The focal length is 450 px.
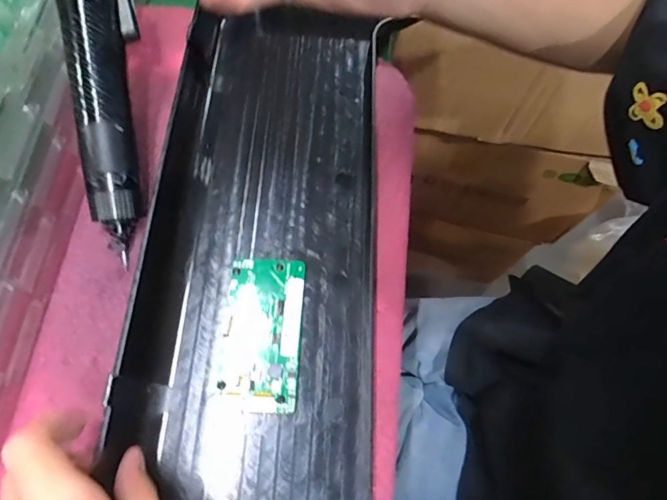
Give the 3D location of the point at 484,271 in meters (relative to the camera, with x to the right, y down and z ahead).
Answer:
(0.354, 0.051, 1.057)

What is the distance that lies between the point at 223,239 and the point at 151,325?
0.074 metres

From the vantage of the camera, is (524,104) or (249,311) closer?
(249,311)

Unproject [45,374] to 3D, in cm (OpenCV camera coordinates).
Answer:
(-17.5, 7.6, 27.5)

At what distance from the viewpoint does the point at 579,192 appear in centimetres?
71.7

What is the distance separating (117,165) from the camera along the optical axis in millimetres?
292

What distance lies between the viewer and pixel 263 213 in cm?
32.5

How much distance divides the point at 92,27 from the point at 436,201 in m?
0.655

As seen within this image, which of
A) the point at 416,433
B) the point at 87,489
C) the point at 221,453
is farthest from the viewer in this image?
the point at 416,433

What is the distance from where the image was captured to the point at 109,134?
0.288 metres

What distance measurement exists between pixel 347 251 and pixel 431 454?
0.765ft

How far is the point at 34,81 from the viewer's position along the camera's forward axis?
0.293 meters

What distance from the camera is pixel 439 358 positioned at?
0.473 m

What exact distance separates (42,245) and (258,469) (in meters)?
0.196

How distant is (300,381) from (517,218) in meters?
0.673

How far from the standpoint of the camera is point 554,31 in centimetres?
30.2

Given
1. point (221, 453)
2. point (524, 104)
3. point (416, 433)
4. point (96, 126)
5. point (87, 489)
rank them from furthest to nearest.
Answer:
point (524, 104) > point (416, 433) > point (96, 126) > point (221, 453) > point (87, 489)

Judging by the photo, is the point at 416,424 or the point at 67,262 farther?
the point at 416,424

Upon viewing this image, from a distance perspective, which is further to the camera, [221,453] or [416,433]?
[416,433]

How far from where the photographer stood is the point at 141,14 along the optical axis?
393 millimetres

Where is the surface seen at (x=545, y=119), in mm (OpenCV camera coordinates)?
(274, -169, 582)

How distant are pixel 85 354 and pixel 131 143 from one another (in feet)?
0.451

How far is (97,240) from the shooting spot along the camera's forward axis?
30.9cm
